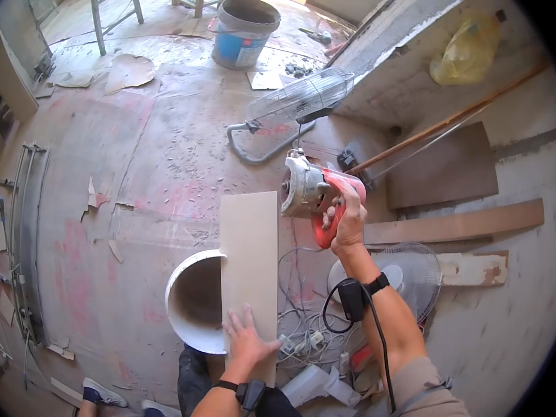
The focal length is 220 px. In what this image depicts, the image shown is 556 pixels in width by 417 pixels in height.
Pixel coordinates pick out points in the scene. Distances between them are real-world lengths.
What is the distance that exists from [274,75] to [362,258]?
3.600 feet

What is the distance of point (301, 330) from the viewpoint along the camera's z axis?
0.93 m

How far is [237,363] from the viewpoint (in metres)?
0.37

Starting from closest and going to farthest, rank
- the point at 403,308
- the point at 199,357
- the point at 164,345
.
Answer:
the point at 403,308 < the point at 199,357 < the point at 164,345

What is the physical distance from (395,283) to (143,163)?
1.11m

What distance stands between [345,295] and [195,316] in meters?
0.56

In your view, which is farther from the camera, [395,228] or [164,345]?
[395,228]

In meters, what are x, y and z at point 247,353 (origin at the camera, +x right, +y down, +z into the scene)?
(-0.059, 0.320, 0.389)

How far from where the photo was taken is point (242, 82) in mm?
972

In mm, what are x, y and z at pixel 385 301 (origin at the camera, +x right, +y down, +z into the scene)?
(179, 151, 295)

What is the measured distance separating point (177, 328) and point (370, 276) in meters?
0.53

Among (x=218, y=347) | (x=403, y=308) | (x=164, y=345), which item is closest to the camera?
(x=403, y=308)

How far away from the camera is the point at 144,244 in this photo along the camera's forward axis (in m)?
0.73

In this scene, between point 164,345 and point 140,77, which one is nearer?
point 164,345

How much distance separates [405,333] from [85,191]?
108.7 cm

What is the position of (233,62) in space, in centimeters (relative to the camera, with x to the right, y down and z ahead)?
(-21.1, -74.5, 89.1)

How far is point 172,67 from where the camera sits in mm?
841

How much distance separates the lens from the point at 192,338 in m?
0.50

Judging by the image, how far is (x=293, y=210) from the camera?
1.451 ft

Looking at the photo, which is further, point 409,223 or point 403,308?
point 409,223

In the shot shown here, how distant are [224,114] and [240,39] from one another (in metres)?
0.39

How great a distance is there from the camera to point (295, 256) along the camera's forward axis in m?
0.98

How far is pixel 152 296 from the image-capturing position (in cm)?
71.9
